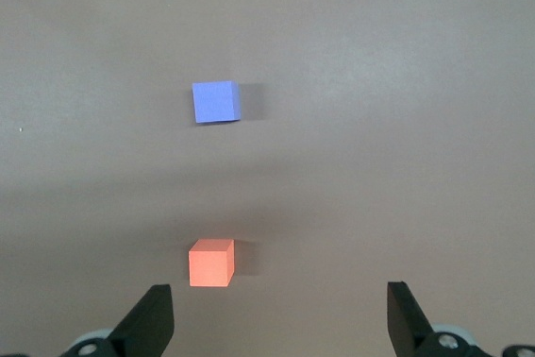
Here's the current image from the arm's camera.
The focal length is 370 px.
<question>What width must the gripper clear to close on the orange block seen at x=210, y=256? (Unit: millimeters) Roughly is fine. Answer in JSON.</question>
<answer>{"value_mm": 71}</answer>
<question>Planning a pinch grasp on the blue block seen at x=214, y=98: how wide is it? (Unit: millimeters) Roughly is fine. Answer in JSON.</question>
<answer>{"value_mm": 66}</answer>
